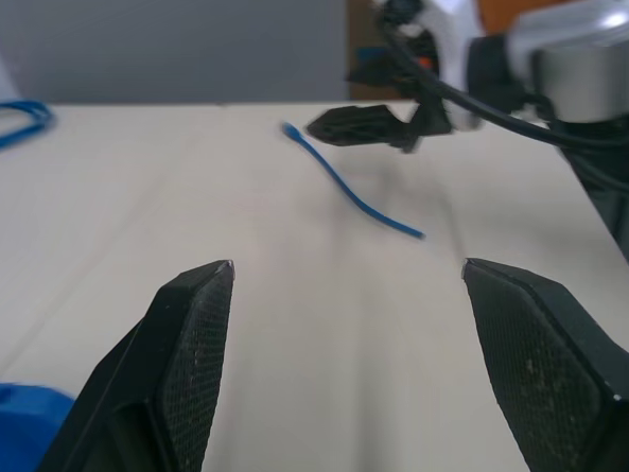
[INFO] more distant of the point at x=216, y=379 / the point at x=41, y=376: the point at x=41, y=376
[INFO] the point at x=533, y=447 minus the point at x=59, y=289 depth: -247 mm
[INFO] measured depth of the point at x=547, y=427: 67 mm
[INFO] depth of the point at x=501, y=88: 242 mm
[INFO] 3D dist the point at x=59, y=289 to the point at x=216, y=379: 293 mm
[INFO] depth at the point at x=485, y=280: 91 mm
